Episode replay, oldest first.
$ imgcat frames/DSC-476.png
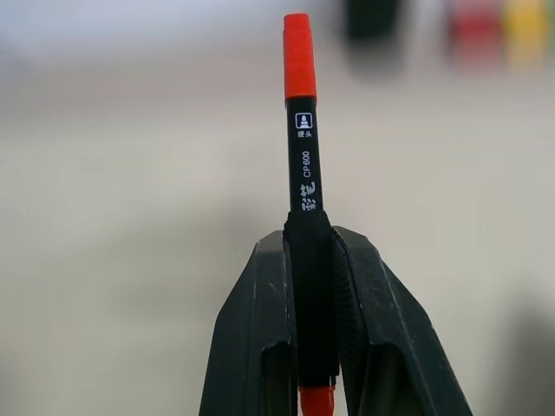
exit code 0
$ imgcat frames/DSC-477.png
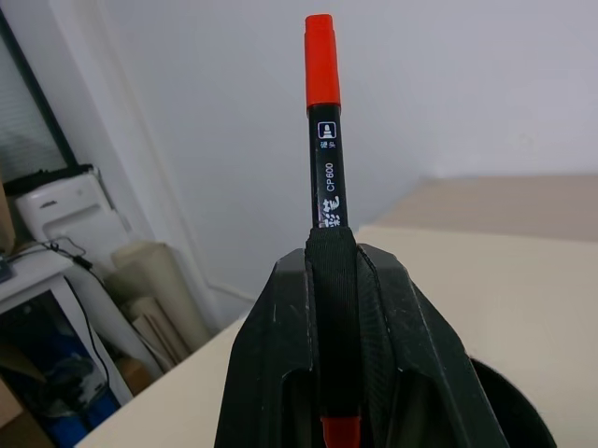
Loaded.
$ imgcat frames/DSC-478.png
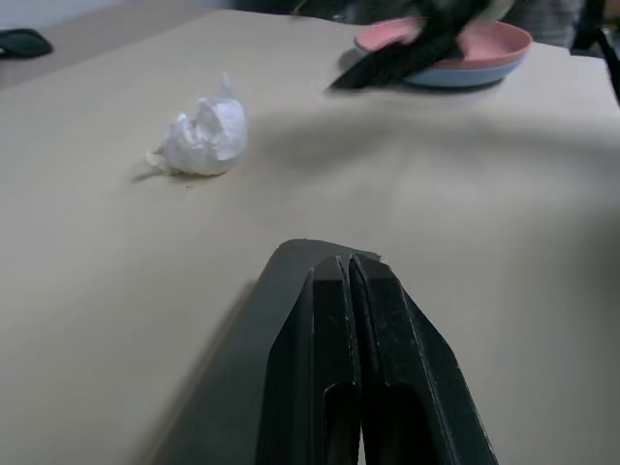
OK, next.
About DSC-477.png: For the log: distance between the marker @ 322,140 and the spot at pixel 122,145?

The direct distance between the marker @ 322,140 and the spot at pixel 122,145 works out to 46.2 inches.

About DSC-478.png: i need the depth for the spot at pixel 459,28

The depth at the spot at pixel 459,28 is 9.4 inches.

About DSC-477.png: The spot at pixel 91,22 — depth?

The spot at pixel 91,22 is at a depth of 40.4 inches.

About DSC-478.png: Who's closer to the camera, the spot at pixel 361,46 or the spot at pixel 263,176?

Looking at the spot at pixel 361,46 and the spot at pixel 263,176, what sits nearer the lens is the spot at pixel 263,176.

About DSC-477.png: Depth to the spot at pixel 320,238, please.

Relative to the camera, the spot at pixel 320,238 sits at a depth of 3.7 inches.

